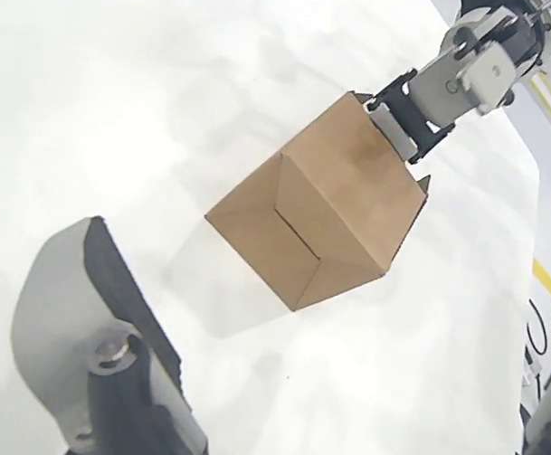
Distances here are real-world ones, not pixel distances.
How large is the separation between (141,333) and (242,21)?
312 mm

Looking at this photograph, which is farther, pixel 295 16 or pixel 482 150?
pixel 482 150

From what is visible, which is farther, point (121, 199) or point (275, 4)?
point (275, 4)

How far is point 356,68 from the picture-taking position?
42.0 cm

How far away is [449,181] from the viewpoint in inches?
18.01

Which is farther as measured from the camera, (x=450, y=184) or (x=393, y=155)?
(x=450, y=184)

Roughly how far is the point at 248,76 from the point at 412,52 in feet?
0.902

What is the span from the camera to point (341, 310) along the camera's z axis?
11.84 inches

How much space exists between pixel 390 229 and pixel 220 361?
11.5 cm

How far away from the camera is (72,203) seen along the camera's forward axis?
22.7cm

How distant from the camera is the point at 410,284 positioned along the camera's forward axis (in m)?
0.356

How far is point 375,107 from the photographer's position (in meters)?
0.262

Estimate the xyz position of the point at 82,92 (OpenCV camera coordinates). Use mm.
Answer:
(-101, -71, 251)

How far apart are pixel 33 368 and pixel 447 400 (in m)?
0.327

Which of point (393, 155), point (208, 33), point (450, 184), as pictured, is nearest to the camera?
point (393, 155)

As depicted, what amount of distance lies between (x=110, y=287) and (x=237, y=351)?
16.2 cm

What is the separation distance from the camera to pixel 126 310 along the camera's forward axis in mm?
92

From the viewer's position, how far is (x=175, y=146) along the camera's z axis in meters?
0.271

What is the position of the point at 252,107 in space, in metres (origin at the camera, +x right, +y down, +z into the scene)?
(-0.016, -0.086, 0.319)

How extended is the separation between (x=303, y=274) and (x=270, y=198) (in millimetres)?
50

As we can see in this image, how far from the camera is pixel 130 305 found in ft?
0.312

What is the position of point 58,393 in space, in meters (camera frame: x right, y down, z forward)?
(-0.038, 0.029, 0.084)

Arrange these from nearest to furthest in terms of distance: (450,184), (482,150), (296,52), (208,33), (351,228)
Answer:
(351,228), (208,33), (296,52), (450,184), (482,150)
